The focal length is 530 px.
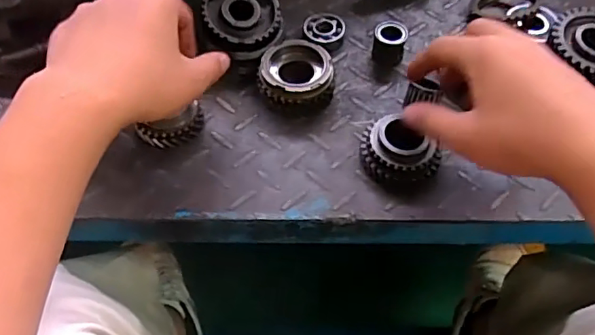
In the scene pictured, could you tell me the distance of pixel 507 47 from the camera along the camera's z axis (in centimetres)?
33.1

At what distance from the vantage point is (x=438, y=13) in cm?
53.4

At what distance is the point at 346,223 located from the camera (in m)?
0.404

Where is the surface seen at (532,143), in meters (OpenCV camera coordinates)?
(0.129, -0.013, 0.292)

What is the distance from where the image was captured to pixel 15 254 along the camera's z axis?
26.5cm

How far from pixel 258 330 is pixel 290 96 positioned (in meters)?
0.617

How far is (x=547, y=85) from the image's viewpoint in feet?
0.991

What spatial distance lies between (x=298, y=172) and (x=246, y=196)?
4.6 centimetres

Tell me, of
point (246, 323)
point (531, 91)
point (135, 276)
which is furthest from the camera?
point (246, 323)

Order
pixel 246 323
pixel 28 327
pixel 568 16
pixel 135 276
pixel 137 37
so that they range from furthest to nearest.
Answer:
pixel 246 323, pixel 135 276, pixel 568 16, pixel 137 37, pixel 28 327

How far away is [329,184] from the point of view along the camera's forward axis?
42.0 cm

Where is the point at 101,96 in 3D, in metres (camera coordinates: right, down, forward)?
(-0.110, -0.040, 0.300)

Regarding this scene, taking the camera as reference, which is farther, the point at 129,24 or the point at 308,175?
the point at 308,175

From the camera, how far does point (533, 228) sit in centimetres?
40.9

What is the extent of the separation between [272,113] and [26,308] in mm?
256

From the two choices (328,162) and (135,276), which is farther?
(135,276)

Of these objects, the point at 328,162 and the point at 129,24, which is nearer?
the point at 129,24

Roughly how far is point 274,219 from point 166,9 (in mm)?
167

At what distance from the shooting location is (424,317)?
959mm

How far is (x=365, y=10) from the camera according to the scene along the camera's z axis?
549mm

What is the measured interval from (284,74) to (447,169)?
6.22 inches

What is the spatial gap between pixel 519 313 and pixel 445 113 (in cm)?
31.2

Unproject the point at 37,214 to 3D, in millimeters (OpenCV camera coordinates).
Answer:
(-133, 24, 273)
